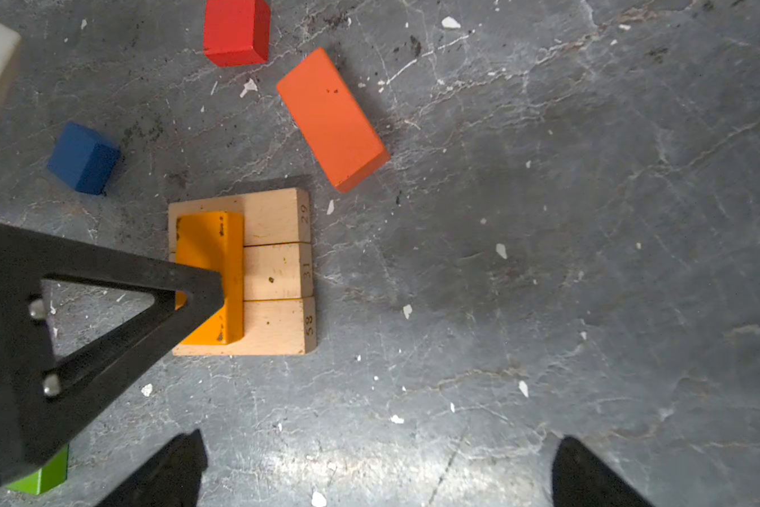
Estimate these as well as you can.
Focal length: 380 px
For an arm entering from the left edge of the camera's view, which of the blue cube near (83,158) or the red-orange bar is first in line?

the blue cube

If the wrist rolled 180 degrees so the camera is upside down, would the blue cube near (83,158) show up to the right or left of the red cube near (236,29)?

right

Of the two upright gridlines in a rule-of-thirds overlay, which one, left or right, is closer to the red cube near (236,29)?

left

